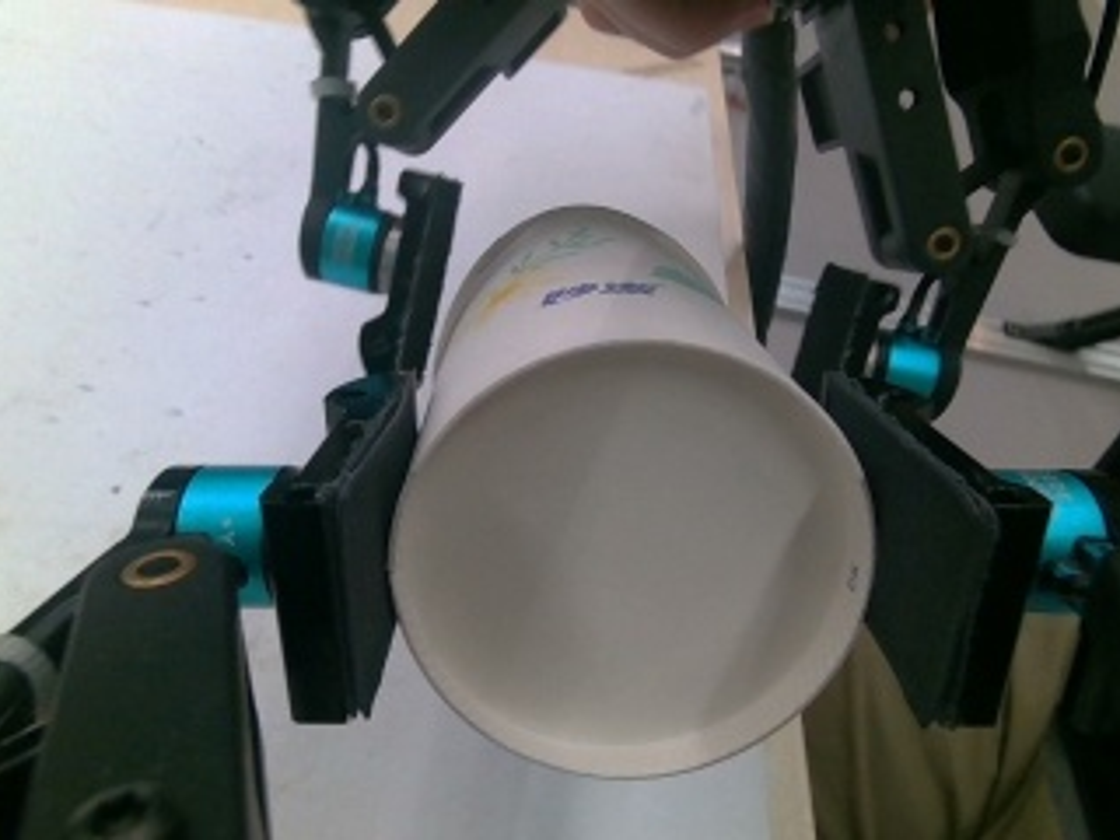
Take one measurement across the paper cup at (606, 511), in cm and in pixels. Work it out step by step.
Real span: about 5.1 cm
Edges: (424, 668), (775, 367)
Span in pixels = sqrt((775 - 424)^2 + (668 - 367)^2) = 462 px
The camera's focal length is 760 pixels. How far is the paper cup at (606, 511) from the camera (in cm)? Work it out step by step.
Distance from the camera = focal length * real span / span in pixels = 760 * 5.1 / 462 = 8.4 cm
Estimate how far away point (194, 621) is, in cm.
6.3
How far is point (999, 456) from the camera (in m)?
1.170
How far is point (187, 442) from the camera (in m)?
0.244
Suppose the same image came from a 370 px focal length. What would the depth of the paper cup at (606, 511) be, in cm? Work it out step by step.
Distance from the camera = focal length * real span / span in pixels = 370 * 5.1 / 462 = 4.1 cm
